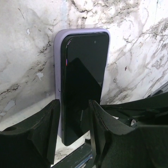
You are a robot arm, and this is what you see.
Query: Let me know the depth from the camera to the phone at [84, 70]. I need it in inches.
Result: About 6.2 inches.
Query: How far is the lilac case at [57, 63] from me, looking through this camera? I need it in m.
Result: About 0.138 metres.
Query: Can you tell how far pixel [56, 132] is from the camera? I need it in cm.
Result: About 12.6 centimetres.
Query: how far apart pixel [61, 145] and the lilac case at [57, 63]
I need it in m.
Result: About 0.149 metres.
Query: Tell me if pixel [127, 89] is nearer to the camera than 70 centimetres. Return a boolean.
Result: True
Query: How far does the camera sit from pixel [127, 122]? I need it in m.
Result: About 0.360 metres.
